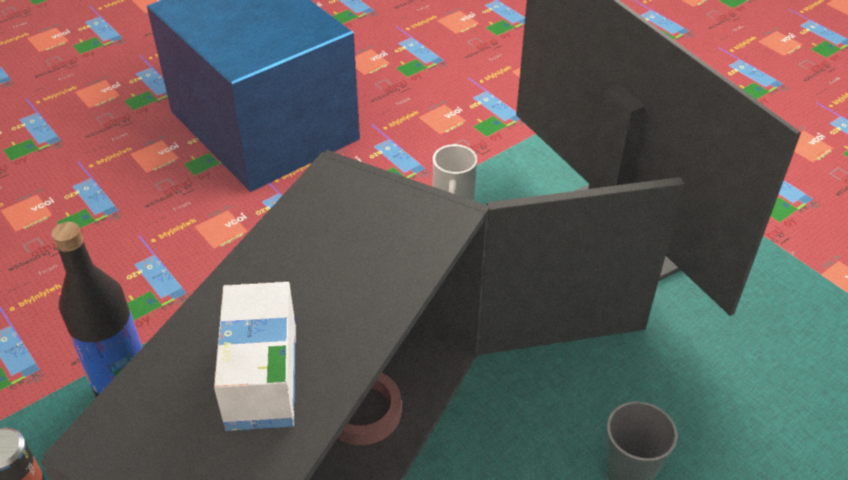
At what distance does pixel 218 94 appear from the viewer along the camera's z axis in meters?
2.420

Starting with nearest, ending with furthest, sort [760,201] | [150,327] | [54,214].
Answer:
[760,201] < [150,327] < [54,214]

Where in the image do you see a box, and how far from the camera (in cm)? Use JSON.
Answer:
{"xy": [256, 357], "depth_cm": 86.5}

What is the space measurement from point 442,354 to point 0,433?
0.558 m

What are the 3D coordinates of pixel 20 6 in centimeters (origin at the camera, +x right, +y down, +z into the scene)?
(-138.6, -80.2, 323.3)

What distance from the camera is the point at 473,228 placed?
1.085 m

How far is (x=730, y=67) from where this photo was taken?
299.6cm

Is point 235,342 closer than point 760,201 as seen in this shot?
Yes

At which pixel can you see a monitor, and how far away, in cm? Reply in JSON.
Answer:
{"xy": [656, 129], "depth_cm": 125.2}

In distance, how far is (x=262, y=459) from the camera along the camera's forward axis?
87.1 cm

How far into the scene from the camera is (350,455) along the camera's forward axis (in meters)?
1.182

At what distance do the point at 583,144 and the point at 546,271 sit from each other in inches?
11.57

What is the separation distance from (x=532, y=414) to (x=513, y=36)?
208.7 cm

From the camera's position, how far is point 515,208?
1.114 m

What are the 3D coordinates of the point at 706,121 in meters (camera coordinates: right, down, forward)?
(0.348, -0.146, 1.160)

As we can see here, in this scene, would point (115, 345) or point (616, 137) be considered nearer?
point (115, 345)

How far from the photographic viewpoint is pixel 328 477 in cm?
116.0

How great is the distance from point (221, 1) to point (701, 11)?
1648 mm

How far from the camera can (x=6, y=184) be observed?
8.506 feet
